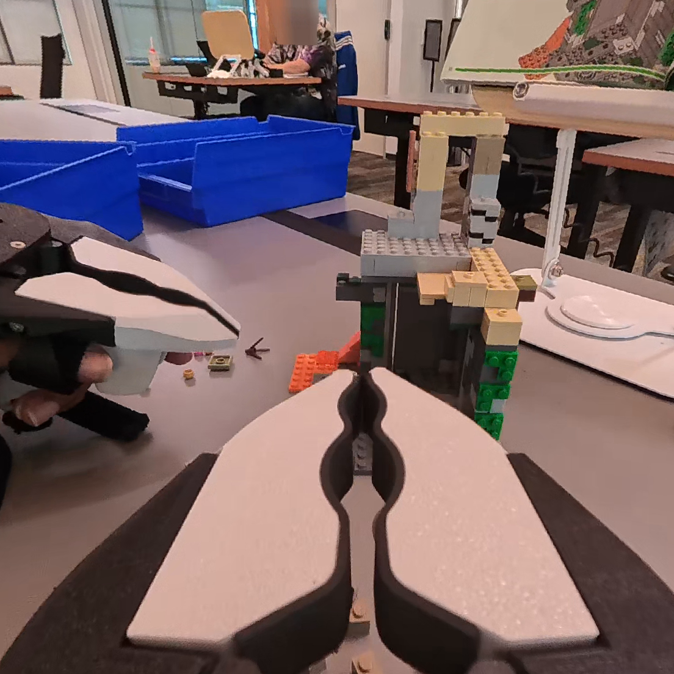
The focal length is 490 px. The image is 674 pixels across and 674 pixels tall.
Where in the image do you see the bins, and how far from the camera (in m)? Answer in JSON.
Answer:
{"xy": [234, 163], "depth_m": 0.689}

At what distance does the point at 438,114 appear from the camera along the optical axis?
0.980 feet

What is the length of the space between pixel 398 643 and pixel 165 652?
0.033 meters

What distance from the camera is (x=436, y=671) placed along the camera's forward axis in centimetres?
6.5

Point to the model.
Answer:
(438, 303)

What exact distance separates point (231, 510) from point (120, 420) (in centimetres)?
24.3

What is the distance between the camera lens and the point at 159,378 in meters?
0.359

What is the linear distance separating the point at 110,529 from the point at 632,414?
31.8 centimetres

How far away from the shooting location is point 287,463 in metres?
0.091

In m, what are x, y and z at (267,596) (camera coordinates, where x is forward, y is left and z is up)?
(0.065, 0.010, -0.037)

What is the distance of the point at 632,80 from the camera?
0.345m

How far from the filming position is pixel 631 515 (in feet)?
0.767

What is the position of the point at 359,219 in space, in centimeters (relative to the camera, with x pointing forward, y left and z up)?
(73.7, -3.4, 16.1)

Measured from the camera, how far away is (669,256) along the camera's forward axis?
2825 mm

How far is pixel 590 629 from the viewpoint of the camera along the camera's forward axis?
0.190ft

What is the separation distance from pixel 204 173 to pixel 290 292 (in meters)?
0.257
